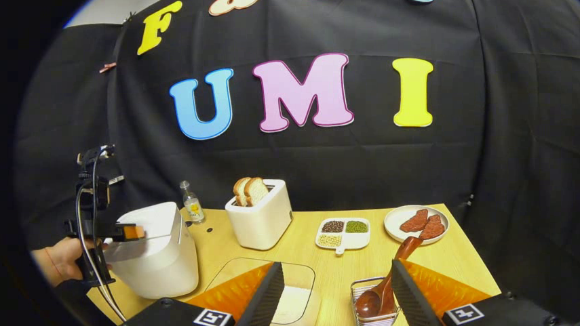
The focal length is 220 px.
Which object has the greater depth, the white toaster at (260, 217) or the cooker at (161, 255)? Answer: the white toaster
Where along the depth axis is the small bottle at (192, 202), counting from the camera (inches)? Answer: 29.8 in
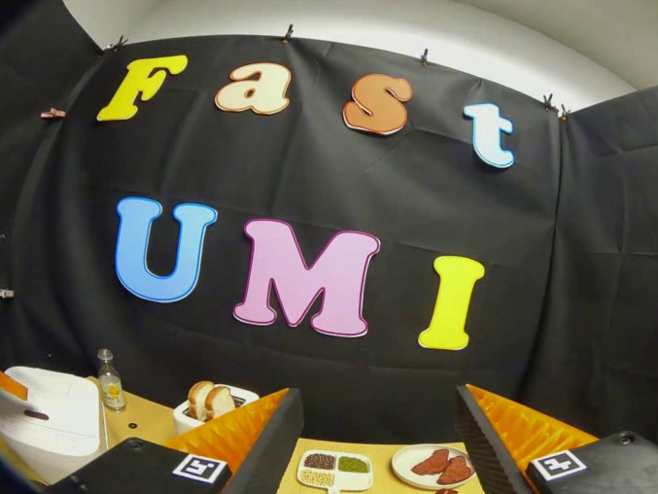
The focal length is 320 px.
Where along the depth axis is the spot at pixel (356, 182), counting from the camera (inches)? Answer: 32.9 in
